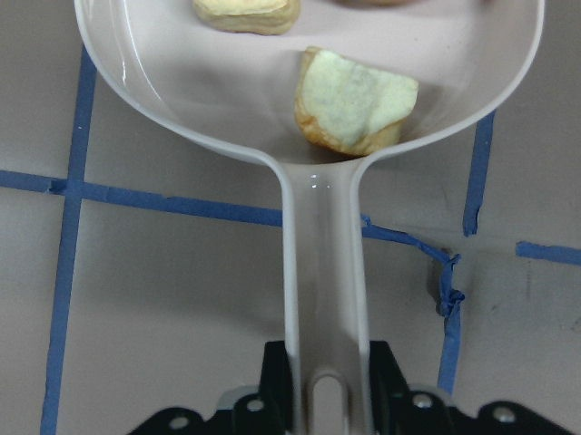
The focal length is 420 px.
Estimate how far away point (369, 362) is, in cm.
14.3
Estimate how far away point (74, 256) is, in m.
0.25
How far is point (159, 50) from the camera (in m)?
0.22
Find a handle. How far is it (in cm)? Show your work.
Pixel: (325, 305)
Edges: (320, 165), (329, 416)
Span in the image = √((329 − 320)² + (416 − 165)²) = 251 px
Real span ≈ 9.0 cm
Depth = focal length × real span / span in the image = 420 × 9.0 / 251 = 15.1 cm
